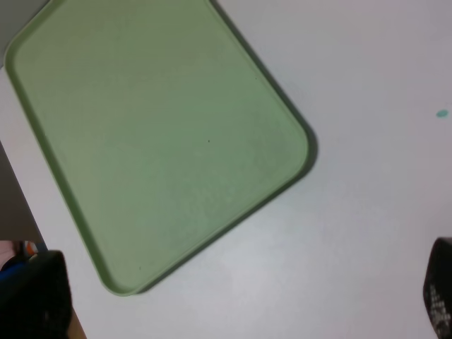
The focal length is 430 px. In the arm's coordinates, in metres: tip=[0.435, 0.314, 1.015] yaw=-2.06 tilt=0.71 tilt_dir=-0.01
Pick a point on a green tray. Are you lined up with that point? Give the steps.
Green tray: pixel (168, 135)
Where the gripper would land, going straight down: (352, 269)
Gap right in the picture ≈ -0.182 m
Gap up in the picture ≈ 0.143 m
Picture right, in the arm's axes = (cos(yaw), sin(yaw)) = (cos(-2.06), sin(-2.06)) = (-0.470, -0.883)
Picture up, in the arm's axes = (-sin(yaw), cos(yaw)) = (0.883, -0.470)
Move = gap right * picture right + gap up * picture up = -0.182 * (-0.470, -0.883) + 0.143 * (0.883, -0.470) = (0.212, 0.093) m
Goal = tip + move = (0.435, 0.314) + (0.212, 0.093) = (0.647, 0.407) m
Distance to move = sqrt(0.212^2 + 0.093^2) = 0.232 m
Lined up (within 0.02 m)? 0.232 >= 0.02, so no
